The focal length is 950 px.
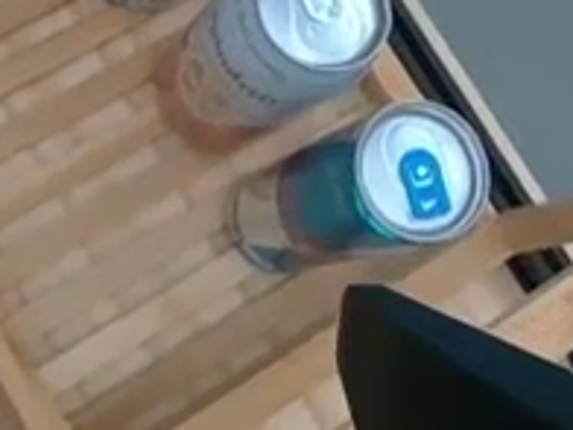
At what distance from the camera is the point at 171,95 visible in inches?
17.78

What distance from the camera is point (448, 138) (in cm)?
37.2

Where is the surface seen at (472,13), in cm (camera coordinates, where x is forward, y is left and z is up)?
(153.8, -26.5, 30.5)

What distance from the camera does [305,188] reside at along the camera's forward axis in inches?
15.51

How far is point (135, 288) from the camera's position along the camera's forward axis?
1.495 ft

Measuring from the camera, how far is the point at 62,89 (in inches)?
18.03

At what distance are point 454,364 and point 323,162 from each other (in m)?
0.29

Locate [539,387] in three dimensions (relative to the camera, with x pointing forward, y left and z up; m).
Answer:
(0.087, -0.020, -0.014)

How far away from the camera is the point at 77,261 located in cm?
44.6

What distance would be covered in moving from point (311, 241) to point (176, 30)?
0.14 m

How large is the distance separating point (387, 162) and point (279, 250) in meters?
0.09

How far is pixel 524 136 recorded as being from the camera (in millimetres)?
1535

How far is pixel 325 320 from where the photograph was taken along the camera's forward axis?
1.608 ft

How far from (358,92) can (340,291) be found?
10.4 cm

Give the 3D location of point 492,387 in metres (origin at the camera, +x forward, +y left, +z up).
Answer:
(0.086, -0.016, -0.014)

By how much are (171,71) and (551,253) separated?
21.5cm

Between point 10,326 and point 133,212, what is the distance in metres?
0.08

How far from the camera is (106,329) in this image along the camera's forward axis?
445 millimetres
